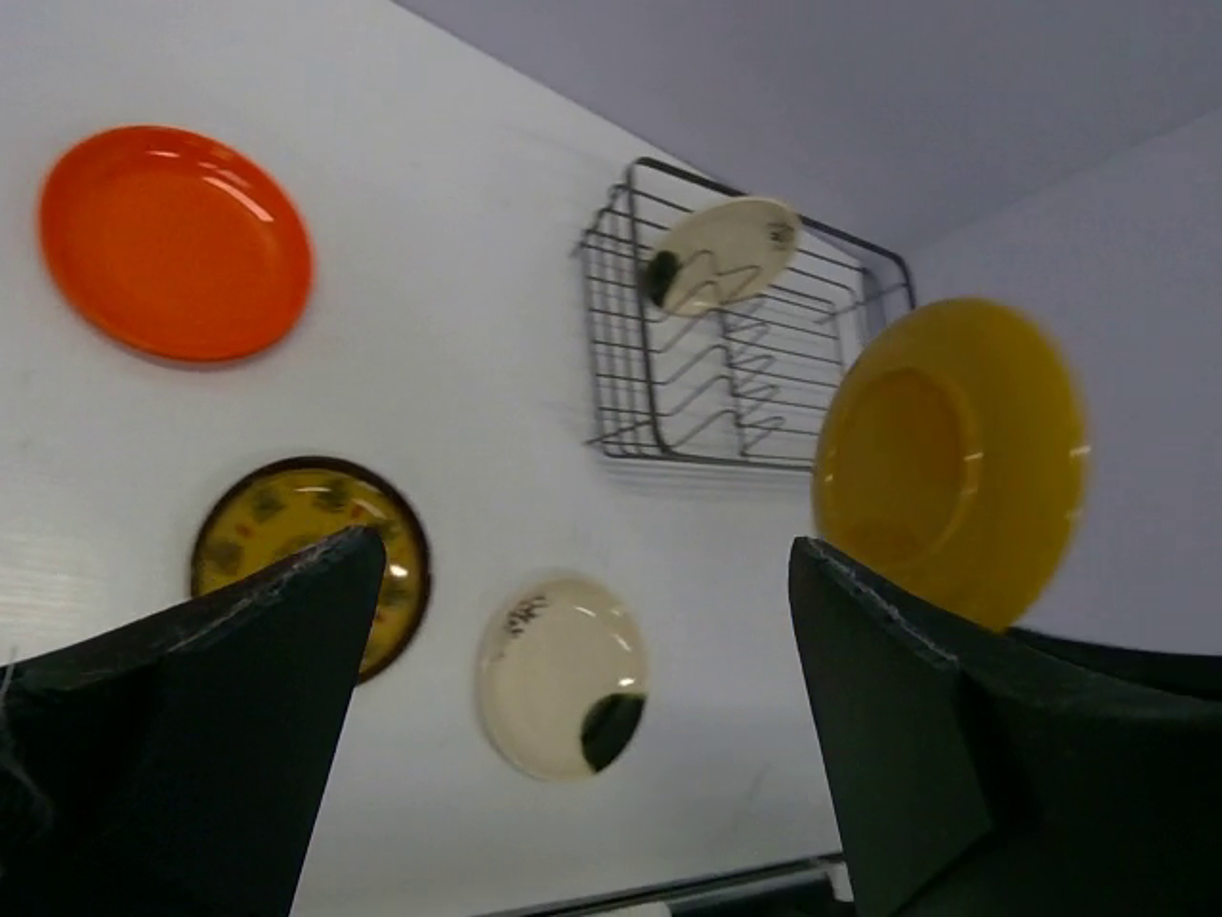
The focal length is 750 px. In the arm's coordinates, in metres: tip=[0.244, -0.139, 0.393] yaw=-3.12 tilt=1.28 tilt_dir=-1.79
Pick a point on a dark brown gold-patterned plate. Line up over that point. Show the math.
Dark brown gold-patterned plate: pixel (298, 501)
Going straight down, the gripper lands at: (191, 650)
Gap right in the picture ≈ 0.046 m
Gap up in the picture ≈ 0.095 m
Picture right, in the arm's axes = (cos(yaw), sin(yaw)) = (cos(-3.12), sin(-3.12)) = (-1.000, -0.022)
Picture up, in the arm's axes = (-sin(yaw), cos(yaw)) = (0.022, -1.000)
Move = gap right × picture right + gap up × picture up = 0.046 × (-1.000, -0.022) + 0.095 × (0.022, -1.000) = (-0.044, -0.096) m
Goal = tip + move = (0.244, -0.139) + (-0.044, -0.096) = (0.200, -0.235) m
Length of the move = √((-0.044)² + (-0.096)²) = 0.106 m
Already lined up (within 0.02 m)? 0.106 ≥ 0.02, so no
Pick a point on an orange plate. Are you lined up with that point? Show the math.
Orange plate: pixel (176, 243)
Going straight down, the gripper lands at: (191, 650)
Gap right in the picture ≈ -0.052 m
Gap up in the picture ≈ 0.247 m
Picture right, in the arm's axes = (cos(yaw), sin(yaw)) = (cos(-3.12), sin(-3.12)) = (-1.000, -0.022)
Picture up, in the arm's axes = (-sin(yaw), cos(yaw)) = (0.022, -1.000)
Move = gap right × picture right + gap up × picture up = -0.052 × (-1.000, -0.022) + 0.247 × (0.022, -1.000) = (0.057, -0.246) m
Goal = tip + move = (0.244, -0.139) + (0.057, -0.246) = (0.301, -0.385) m
Length of the move = √(0.057² + (-0.246)²) = 0.253 m
Lined up (within 0.02 m)? 0.253 ≥ 0.02, so no
